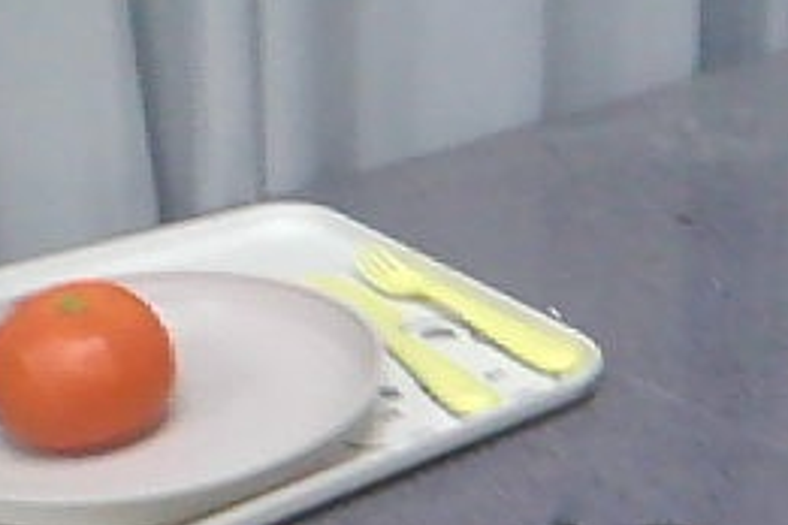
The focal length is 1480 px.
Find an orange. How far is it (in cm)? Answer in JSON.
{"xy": [83, 366], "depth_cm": 55.7}
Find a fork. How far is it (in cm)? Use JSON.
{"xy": [544, 348], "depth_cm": 66.8}
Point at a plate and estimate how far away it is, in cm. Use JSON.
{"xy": [276, 357], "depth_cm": 67.1}
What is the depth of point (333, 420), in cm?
60.9
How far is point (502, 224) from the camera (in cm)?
83.9
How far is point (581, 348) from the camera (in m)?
0.664
